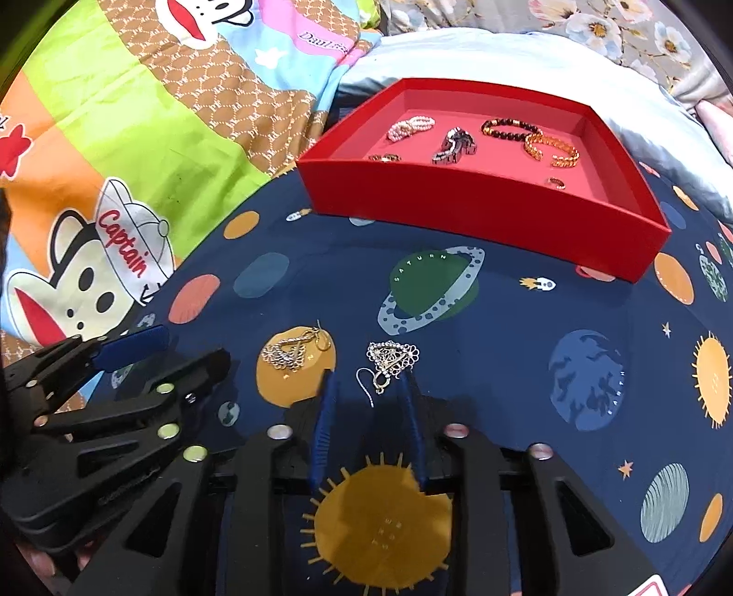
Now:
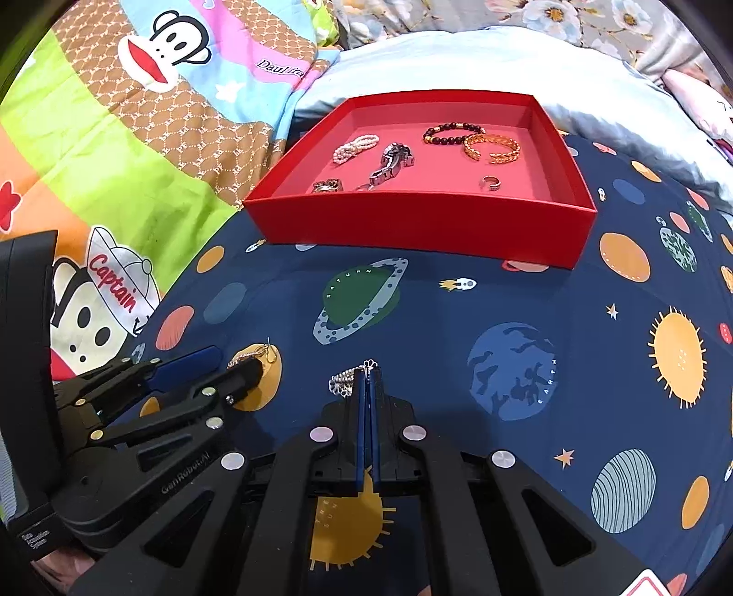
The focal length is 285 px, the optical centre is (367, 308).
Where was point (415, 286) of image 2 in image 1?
[494, 280]
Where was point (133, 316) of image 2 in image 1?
[141, 282]
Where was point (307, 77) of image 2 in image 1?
[351, 54]
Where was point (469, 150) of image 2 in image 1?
[531, 148]
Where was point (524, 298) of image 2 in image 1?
[597, 306]
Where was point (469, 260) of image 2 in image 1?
[543, 259]
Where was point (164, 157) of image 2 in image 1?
[195, 114]
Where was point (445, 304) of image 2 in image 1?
[526, 302]
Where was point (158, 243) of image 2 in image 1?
[179, 203]
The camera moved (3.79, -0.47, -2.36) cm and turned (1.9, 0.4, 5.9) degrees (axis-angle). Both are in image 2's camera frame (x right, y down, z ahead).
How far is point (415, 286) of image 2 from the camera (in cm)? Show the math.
Match in image 1: (494, 280)
Lens distortion: too large to triangulate
Depth by eye ≈ 17.1 cm
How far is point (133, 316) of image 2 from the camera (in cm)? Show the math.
Match in image 1: (141, 282)
Lens distortion: too large to triangulate
Depth by eye ≈ 25.6 cm
